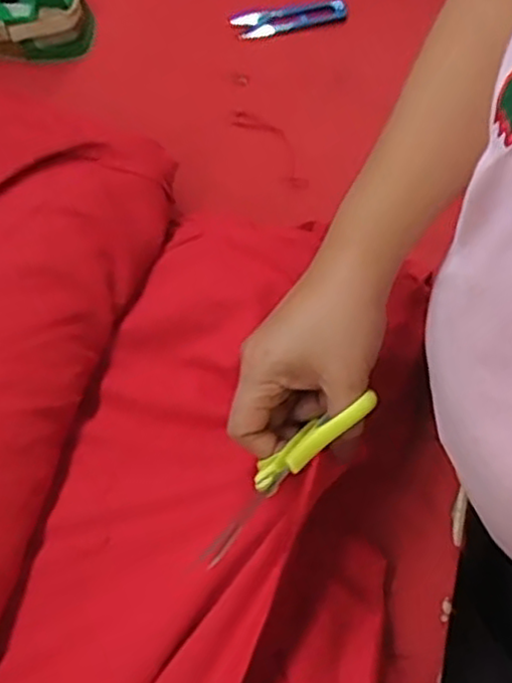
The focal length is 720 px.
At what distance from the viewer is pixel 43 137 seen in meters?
0.565

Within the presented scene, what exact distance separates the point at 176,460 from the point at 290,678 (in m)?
0.164

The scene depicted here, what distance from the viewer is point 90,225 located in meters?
0.531

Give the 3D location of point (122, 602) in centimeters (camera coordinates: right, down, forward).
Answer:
(-8.5, 16.9, 45.8)

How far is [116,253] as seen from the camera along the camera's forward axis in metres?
0.535

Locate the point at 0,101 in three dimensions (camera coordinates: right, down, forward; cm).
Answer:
(-18.4, -17.2, 58.8)

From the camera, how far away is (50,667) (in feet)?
1.469

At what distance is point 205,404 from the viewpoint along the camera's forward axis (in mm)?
513

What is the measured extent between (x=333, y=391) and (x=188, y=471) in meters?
0.122

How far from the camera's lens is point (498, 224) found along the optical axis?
296 millimetres

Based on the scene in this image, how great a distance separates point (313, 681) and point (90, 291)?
30.2 centimetres

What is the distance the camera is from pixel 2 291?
487 mm

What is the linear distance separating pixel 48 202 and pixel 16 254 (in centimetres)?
4.7

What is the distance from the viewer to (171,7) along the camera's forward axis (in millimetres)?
730

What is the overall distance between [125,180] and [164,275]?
0.071 meters

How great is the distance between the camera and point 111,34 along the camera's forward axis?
0.693 meters

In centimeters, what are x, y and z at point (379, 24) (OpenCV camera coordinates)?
(15.1, -36.6, 89.0)
